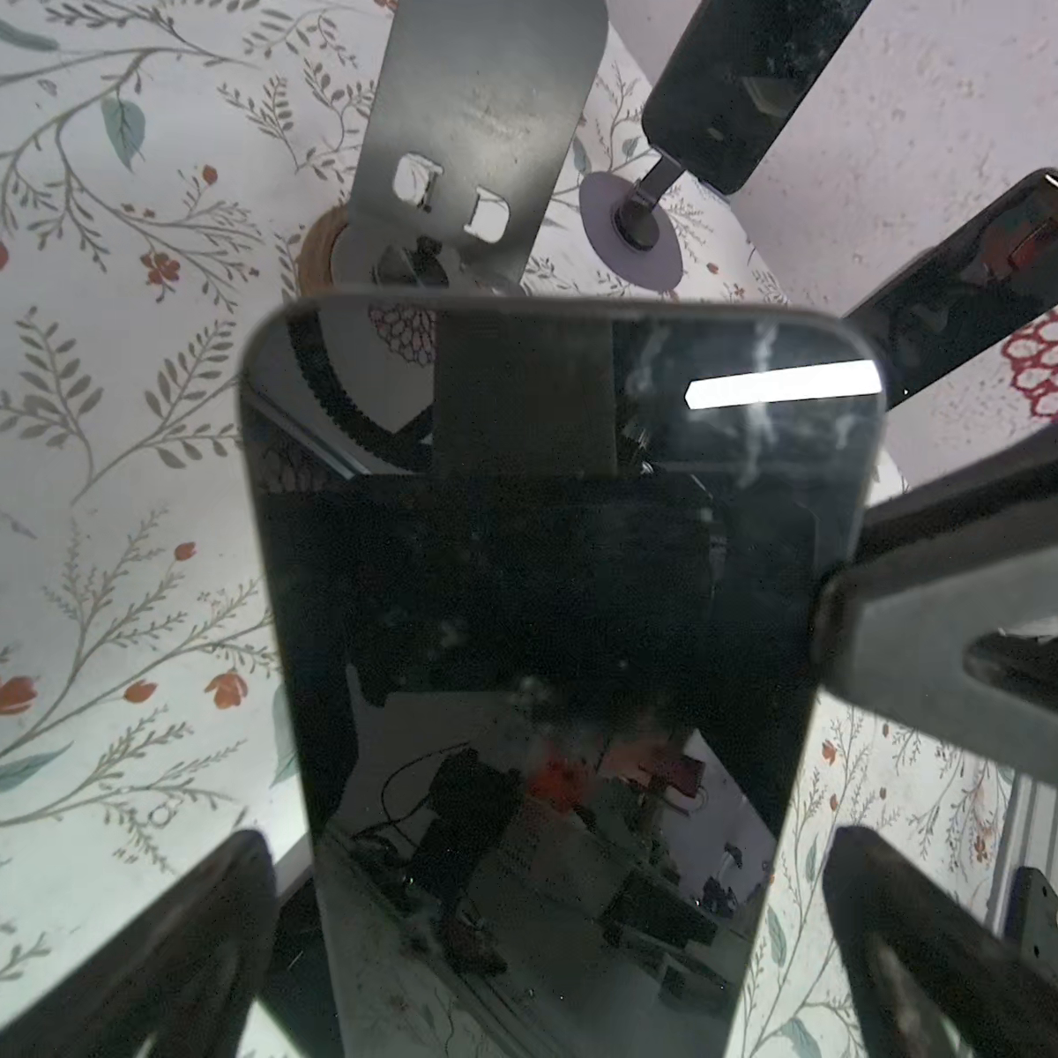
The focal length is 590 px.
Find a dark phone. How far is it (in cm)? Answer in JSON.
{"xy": [1030, 248], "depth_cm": 31.6}
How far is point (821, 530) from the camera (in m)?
0.07
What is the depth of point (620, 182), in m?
0.40
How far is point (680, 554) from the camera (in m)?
0.07
